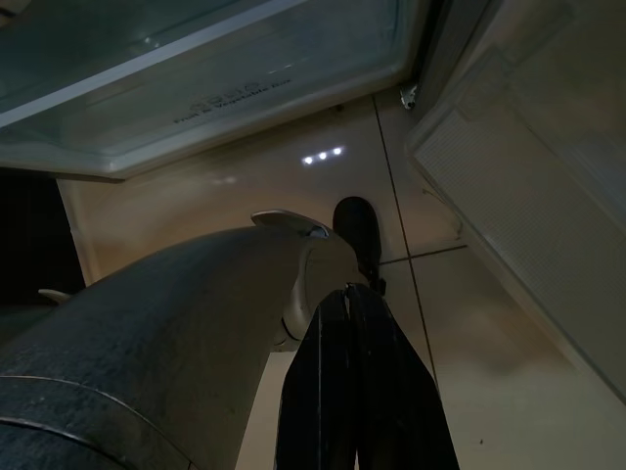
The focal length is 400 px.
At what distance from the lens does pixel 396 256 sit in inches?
25.35

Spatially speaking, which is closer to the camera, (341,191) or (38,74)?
(38,74)

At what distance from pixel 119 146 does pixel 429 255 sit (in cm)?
51.0

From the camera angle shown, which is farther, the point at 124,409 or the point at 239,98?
the point at 239,98

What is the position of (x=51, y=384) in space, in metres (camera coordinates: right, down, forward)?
(-0.062, 0.037, 0.094)

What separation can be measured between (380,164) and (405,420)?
60.1 centimetres

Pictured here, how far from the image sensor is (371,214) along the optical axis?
2.075 feet

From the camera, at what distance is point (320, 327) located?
0.085 meters

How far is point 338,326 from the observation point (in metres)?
0.086

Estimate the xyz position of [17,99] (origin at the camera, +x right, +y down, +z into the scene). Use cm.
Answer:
(-30.2, -13.2, 40.5)

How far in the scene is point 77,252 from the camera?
2.468 feet

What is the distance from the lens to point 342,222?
631mm

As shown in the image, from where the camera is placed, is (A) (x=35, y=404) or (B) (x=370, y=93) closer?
(A) (x=35, y=404)

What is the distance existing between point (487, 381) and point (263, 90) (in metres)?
0.557

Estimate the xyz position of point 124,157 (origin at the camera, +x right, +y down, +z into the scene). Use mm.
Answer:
(-298, -114, 628)

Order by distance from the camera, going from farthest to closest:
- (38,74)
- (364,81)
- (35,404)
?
1. (364,81)
2. (38,74)
3. (35,404)

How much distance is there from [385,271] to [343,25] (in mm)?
373

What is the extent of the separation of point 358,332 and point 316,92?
20.92 inches

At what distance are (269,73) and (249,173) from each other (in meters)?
0.216

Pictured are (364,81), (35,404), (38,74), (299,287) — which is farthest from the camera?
(364,81)

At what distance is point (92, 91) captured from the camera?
0.391m

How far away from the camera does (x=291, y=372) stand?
7.7cm

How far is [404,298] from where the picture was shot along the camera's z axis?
64.6 cm
